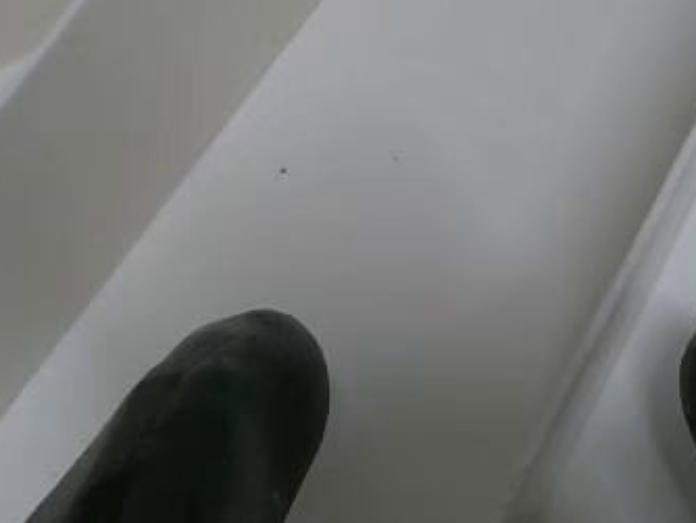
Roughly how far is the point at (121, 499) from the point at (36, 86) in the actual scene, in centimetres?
9.0 cm
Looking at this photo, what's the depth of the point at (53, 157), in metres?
0.138 m
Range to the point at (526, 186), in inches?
5.1 in
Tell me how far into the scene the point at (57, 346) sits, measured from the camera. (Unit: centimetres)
13.8 cm
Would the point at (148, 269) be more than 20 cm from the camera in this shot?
no
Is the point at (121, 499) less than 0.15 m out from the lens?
yes
